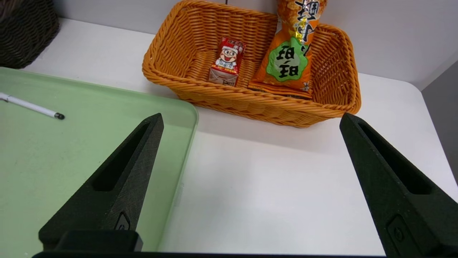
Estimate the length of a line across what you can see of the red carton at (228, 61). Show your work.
Real size ≈ 4.1 cm
Endpoints: (216, 59), (240, 64)
Apparent size = √((240 − 216)² + (64 − 59)²) = 25 px
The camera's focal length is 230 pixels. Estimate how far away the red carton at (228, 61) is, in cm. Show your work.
Depth = focal length × real size ÷ apparent size = 230 × 4.1 ÷ 25 = 37.7 cm
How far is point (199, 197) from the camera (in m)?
0.304
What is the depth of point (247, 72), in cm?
42.2
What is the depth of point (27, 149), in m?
0.316
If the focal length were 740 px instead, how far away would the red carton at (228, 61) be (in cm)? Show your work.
Depth = focal length × real size ÷ apparent size = 740 × 4.1 ÷ 25 = 121.4 cm
